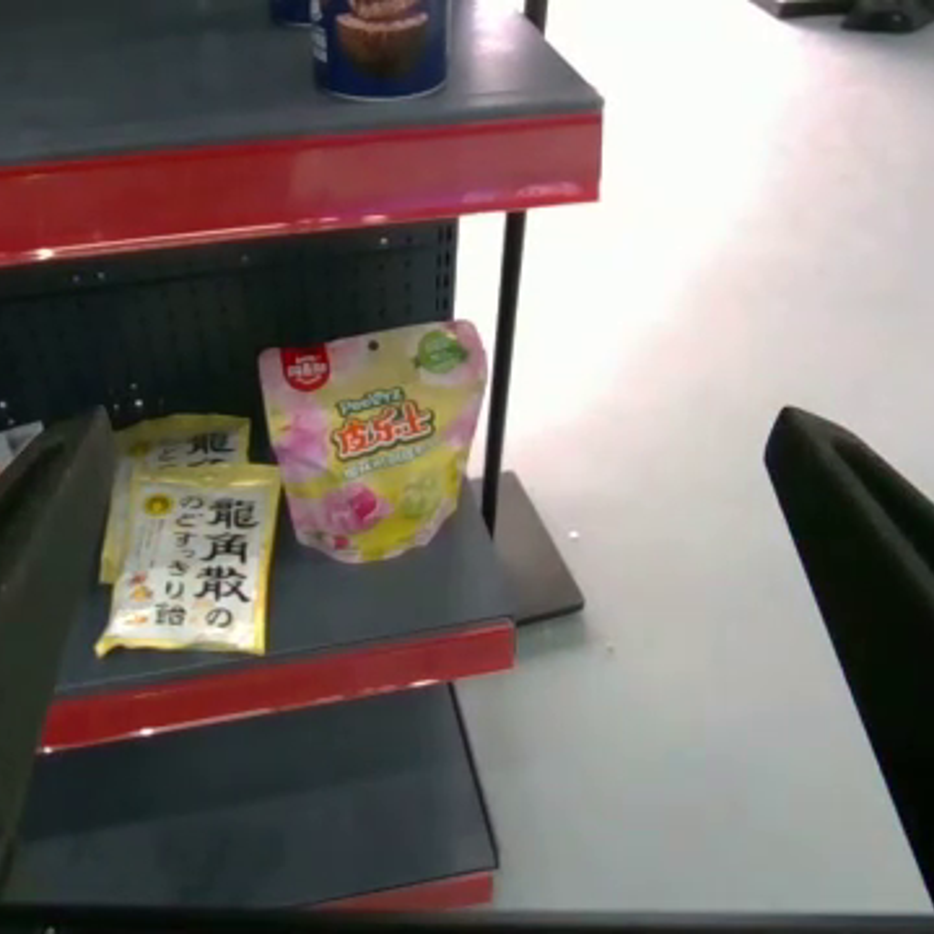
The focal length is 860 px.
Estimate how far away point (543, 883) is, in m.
1.126
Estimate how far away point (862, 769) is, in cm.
124.0
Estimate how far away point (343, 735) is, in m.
1.084
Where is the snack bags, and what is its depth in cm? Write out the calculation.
Position in the image: (374, 444)
Edge pixels: (279, 462), (476, 429)
Apparent size = √((476 − 279)² + (462 − 429)²) = 200 px
True size ≈ 16.2 cm
Distance = focal length × true size / apparent size = 860 × 16.2 / 200 = 69.7 cm
